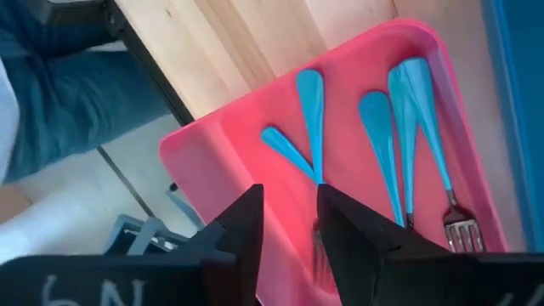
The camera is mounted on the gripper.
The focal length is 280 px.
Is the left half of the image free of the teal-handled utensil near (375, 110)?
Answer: Yes
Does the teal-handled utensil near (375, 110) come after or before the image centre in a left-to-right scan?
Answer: After
